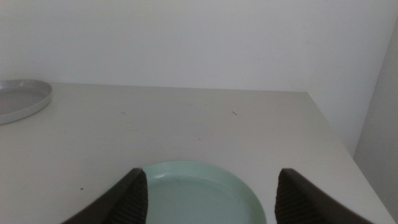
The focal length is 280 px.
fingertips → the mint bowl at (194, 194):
0.23 m
